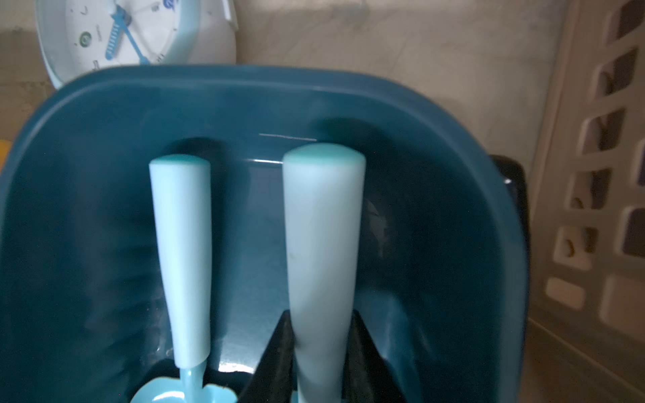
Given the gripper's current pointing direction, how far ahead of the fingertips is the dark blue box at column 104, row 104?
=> approximately 2.0 cm
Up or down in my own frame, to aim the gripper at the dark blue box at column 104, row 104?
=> up
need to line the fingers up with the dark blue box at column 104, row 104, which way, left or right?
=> left
